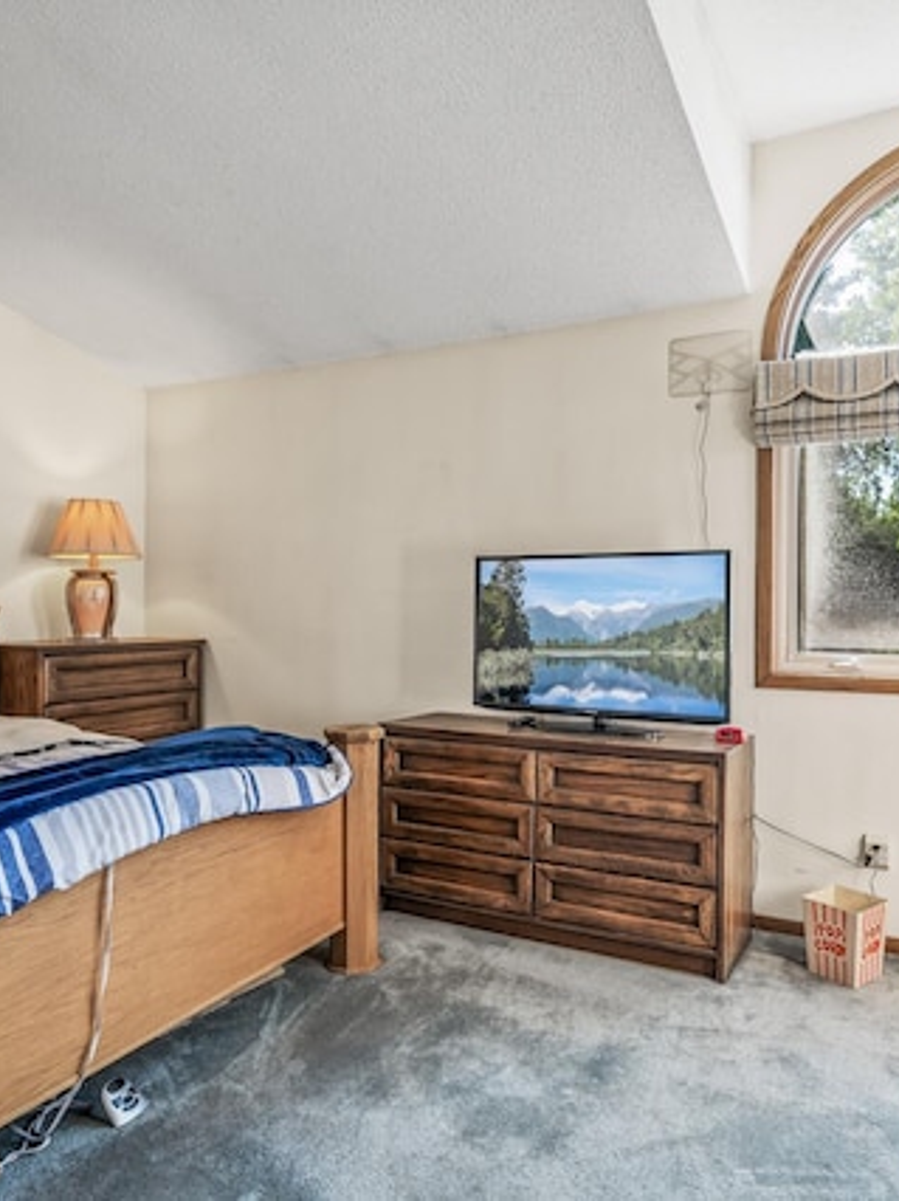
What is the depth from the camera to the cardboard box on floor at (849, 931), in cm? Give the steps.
Edges: (844, 886), (844, 987)
Physical span parallel to the image plane ≈ 30.6 cm
Apparent span = 987 - 886 = 101 px
Focal length ≈ 840 px
Distance = focal length · physical span / apparent span = 840 · 30.6 / 101 = 254.5 cm
